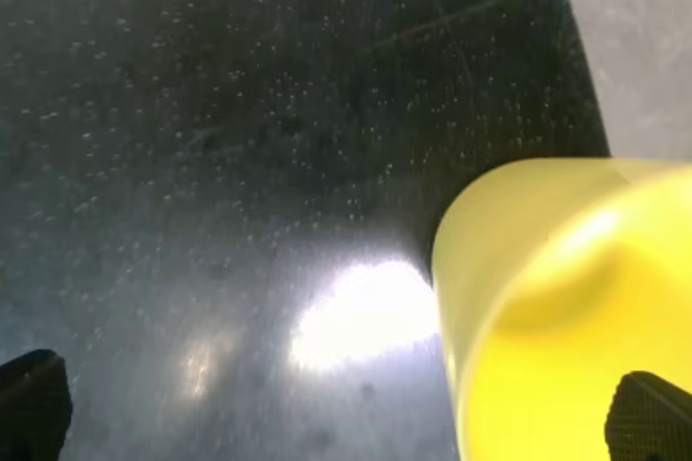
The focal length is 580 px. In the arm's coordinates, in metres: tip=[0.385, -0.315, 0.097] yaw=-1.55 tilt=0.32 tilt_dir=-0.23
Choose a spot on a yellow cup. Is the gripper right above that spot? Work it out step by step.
Yellow cup: at (643, 327)
Where the gripper would land: (305, 301)
Offset right in the image: about 0.084 m
Offset up in the image: about 0.002 m
Image right, in the arm's axes = (cos(yaw), sin(yaw)) = (cos(-1.55), sin(-1.55)) = (0.021, -1.000)
Image up, in the arm's axes = (-sin(yaw), cos(yaw)) = (1.000, 0.021)
Move = offset right * image right + offset up * image up = 0.084 * (0.021, -1.000) + 0.002 * (1.000, 0.021) = (0.004, -0.084) m
Goal = tip + move = (0.385, -0.315) + (0.004, -0.084) = (0.389, -0.399) m
Distance to move = sqrt(0.004^2 + (-0.084)^2) = 0.084 m
Lined up (within 0.02 m)? 0.084 >= 0.02, so no
